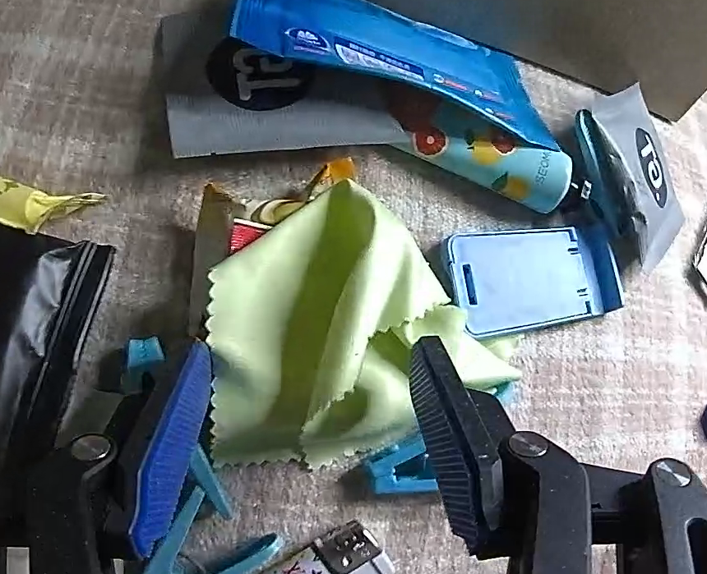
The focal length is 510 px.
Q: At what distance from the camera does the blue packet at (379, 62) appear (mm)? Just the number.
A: 149
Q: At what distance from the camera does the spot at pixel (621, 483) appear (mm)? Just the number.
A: 73
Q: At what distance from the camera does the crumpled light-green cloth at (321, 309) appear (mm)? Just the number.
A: 123
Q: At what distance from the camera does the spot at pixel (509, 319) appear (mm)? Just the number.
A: 158
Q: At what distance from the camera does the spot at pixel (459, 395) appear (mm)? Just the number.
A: 94
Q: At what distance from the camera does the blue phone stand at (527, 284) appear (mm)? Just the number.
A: 163
